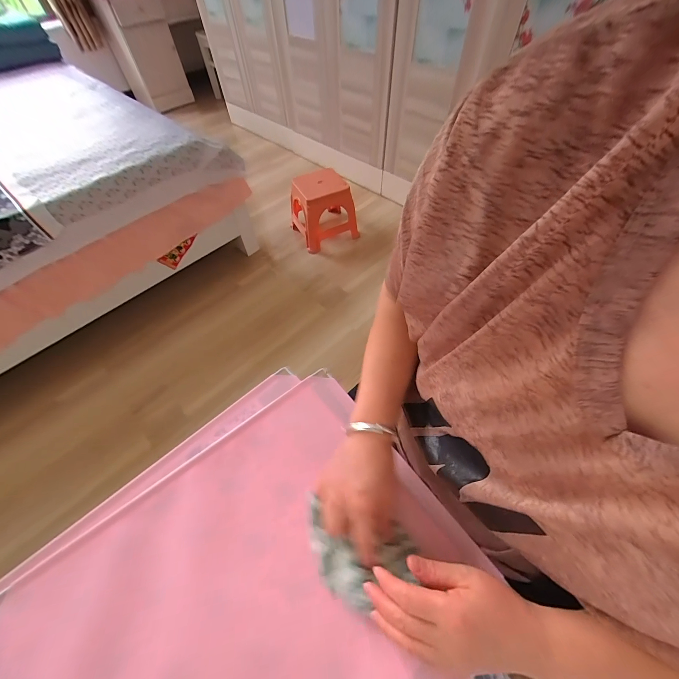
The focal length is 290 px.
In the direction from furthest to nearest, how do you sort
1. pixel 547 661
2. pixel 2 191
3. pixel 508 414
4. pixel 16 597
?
pixel 2 191 > pixel 16 597 > pixel 547 661 > pixel 508 414

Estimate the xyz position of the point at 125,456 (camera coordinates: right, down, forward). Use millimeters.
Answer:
(-717, 394, 984)

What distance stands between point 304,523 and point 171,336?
113.4 cm

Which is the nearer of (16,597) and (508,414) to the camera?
(508,414)

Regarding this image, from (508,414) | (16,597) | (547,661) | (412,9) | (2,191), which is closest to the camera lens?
(508,414)

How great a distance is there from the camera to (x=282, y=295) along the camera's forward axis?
4.510ft

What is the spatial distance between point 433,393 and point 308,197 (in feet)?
4.948

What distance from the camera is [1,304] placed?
916 mm

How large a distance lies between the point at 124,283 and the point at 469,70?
1522 mm

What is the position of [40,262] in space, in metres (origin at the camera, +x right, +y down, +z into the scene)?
(-0.966, -0.250, 0.946)

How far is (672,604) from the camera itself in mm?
156

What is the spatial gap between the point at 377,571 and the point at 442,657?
7.6 cm

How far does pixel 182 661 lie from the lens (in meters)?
0.289

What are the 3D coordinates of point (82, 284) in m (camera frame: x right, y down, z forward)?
(-0.914, -0.196, 1.042)

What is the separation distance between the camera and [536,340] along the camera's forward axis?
17.2 centimetres

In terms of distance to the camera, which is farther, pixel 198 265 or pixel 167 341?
pixel 198 265

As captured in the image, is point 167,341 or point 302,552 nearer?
point 302,552

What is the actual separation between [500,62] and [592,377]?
1.410m

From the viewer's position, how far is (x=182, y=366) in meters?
1.177

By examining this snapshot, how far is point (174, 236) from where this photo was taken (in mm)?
1228

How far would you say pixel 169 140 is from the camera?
1.094m

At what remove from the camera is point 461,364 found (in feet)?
0.704

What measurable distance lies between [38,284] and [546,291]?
4.428 ft
